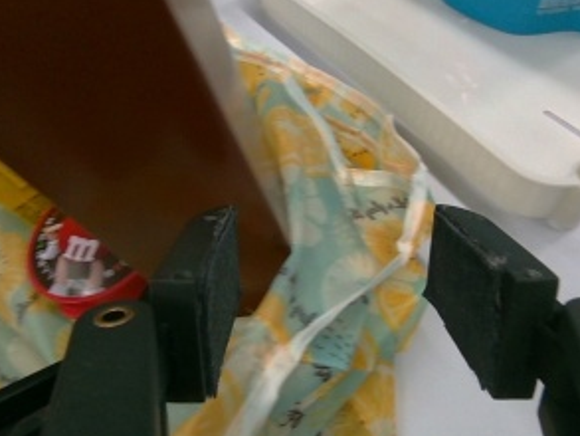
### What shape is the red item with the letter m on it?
It looks round.

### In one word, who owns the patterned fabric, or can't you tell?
Unknown

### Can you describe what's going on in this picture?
Black gripper fingers are positioned around a piece of thin fabric printed with yellow and orange citrus slices on a pale blue-green background. A brown, flat-sided object and a round red item with an m on it are on the left. A white tray-like object and part of something blue are at the upper right, on a pale surface.

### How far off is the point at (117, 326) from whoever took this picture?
66 millimeters

